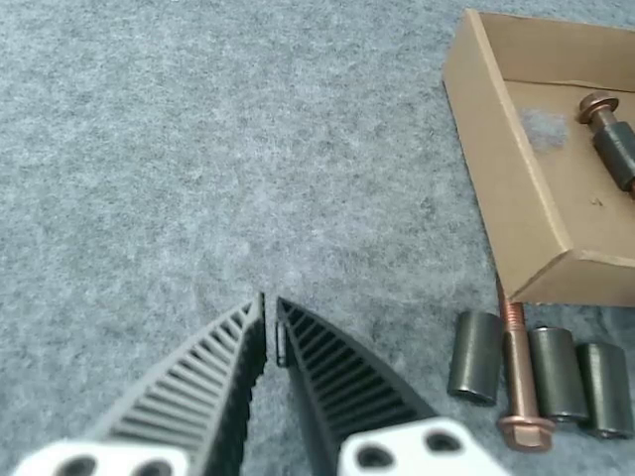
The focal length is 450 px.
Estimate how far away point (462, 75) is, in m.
0.228
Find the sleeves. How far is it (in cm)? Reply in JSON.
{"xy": [475, 355], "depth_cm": 16.1}
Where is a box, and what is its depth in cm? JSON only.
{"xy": [516, 198], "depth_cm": 17.5}
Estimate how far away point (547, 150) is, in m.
0.233
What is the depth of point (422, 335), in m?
0.177
